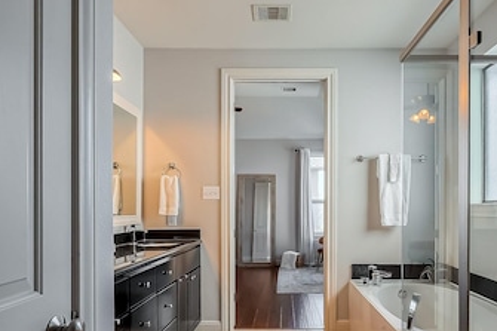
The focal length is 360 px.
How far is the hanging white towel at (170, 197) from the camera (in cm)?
319.9
